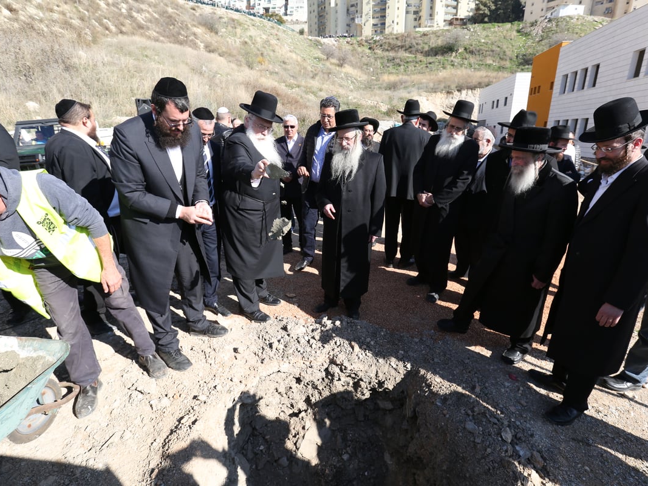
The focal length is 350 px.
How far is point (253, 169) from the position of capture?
3.26 meters

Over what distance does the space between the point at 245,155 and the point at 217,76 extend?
912 inches

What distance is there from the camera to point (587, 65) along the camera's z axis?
17843mm

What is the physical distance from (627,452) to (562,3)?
245 feet

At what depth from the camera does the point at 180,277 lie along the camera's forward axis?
10.7 feet

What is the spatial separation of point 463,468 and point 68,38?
1159 inches

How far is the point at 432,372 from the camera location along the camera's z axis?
3036 millimetres

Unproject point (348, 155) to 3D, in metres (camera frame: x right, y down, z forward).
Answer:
(0.25, -0.91, 3.62)

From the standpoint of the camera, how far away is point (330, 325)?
3664mm

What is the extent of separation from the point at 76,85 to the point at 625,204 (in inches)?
814

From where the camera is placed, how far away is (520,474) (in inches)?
87.4

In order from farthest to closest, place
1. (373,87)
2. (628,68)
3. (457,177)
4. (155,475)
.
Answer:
(373,87), (628,68), (457,177), (155,475)

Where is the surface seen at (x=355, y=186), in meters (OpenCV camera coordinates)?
(0.34, -0.60, 3.69)

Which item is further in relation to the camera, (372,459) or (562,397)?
(372,459)

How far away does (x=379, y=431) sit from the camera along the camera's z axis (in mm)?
3325

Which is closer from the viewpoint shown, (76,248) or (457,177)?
(76,248)

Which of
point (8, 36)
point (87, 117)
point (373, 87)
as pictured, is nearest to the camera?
point (87, 117)

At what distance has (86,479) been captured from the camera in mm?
2312

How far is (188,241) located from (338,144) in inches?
71.1

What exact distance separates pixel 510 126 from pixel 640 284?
3.28 metres

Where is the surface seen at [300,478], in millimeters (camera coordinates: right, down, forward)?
(-213, 2110, 3108)

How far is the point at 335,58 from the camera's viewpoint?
47.3 meters
